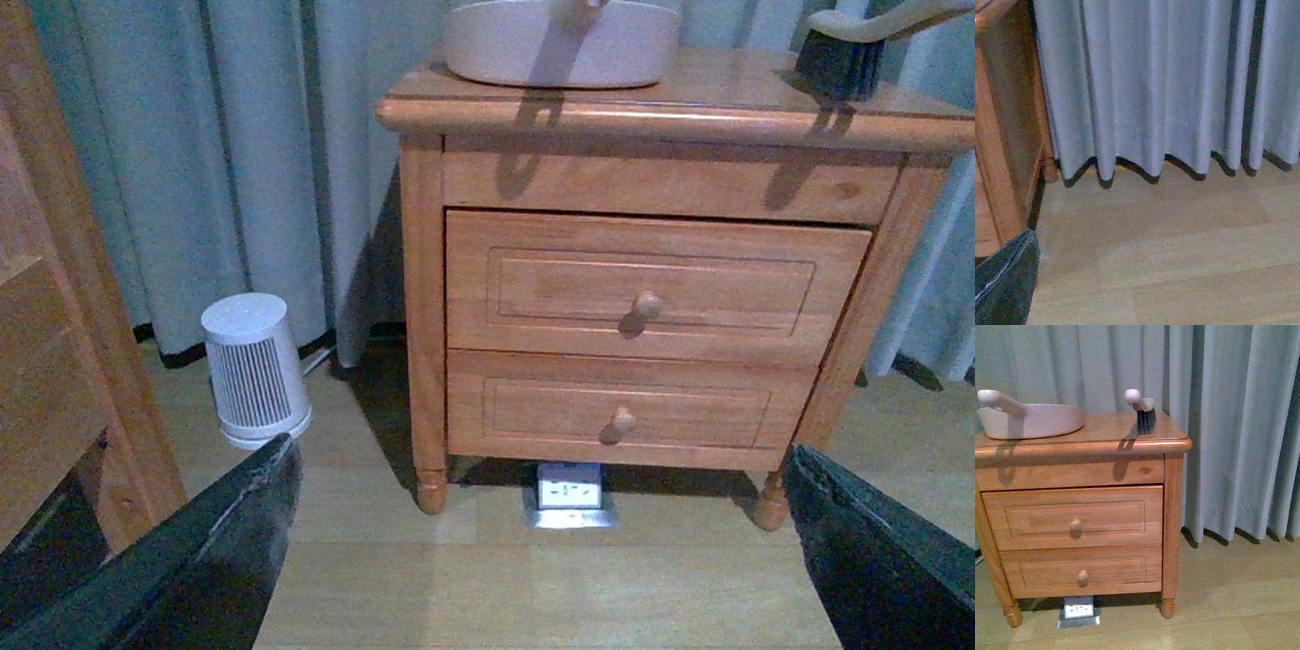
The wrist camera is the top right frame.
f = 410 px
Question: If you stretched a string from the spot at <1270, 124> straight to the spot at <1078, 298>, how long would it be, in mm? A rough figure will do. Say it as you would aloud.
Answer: Six hundred forty-three millimetres

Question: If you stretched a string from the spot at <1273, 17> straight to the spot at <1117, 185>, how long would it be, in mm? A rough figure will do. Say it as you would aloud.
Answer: Five hundred sixty-eight millimetres

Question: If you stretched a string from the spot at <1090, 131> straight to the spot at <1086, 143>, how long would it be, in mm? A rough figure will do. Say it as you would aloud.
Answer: Thirty-three millimetres

